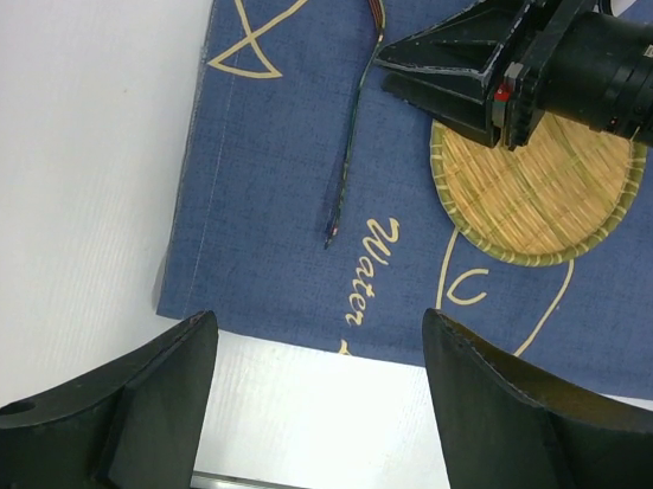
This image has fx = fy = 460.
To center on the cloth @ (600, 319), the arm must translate right.
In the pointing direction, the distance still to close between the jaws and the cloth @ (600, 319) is 13.7 cm.
